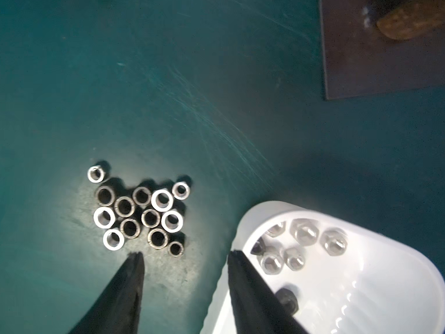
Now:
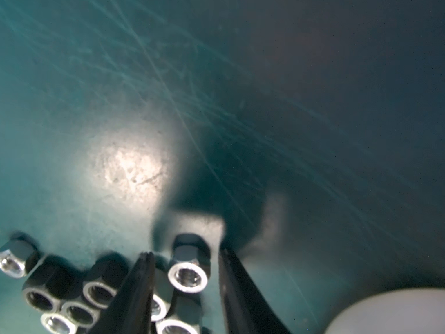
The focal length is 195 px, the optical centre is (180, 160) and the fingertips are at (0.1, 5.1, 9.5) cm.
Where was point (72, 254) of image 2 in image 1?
[127, 179]
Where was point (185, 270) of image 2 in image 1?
[180, 186]
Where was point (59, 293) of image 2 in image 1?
[116, 194]
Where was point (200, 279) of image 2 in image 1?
[186, 191]
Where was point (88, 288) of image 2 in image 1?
[136, 190]
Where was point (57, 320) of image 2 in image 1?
[105, 213]
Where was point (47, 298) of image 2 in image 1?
[111, 193]
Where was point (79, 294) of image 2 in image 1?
[129, 194]
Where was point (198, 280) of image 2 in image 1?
[185, 192]
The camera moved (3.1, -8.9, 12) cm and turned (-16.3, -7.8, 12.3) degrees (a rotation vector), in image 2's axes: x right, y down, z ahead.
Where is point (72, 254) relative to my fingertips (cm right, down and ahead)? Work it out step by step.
Same point in image 1: (127, 179)
Lens distortion: small
Corrected for the turn = (127, 179) rotated by (16.3, 7.8, -12.3) degrees = (154, 132)
Disparity in y = 132 − 254 = -122 px
Pixels from centre = 132 − 160 = -28 px
Depth = (focal length × move down − pixels from centre × move ahead) / disparity = (195 × (-8.9) − (-28) × 12) / (-122) = (-1735.5 − (-336)) / (-122) = -1399.5 / (-122) = 11.5 cm
Right of the camera ≈ -6.4 cm
Down from the camera ≈ 5.1 cm
Offset = (right, down, depth) − fingertips = (-6.4, 5.1, 11.5) − (0.1, 5.1, 9.5) = (-6.5, 0.0, 2.0) cm
If I closed now, would that point be between the fingertips? no
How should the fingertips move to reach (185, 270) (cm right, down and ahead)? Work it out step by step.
Same point in image 1: (180, 186)
Lens distortion: small
Corrected for the turn = (180, 186) rotated by (16.3, 7.8, -12.3) degrees = (206, 127)
Disparity in y = 127 − 270 = -143 px
Pixels from centre = 127 − 160 = -33 px
Depth = (focal length × move down − pixels from centre × move ahead) / disparity = (195 × (-8.9) − (-33) × 12) / (-143) = (-1735.5 − (-396)) / (-143) = -1339.5 / (-143) = 9.4 cm
Right of the camera ≈ 0.3 cm
Down from the camera ≈ 4.9 cm
Offset = (right, down, depth) − fingertips = (0.3, 4.9, 9.4) − (0.1, 5.1, 9.5) = (0.2, -0.2, -0.1) cm
If I closed now, would that point be between the fingertips? yes
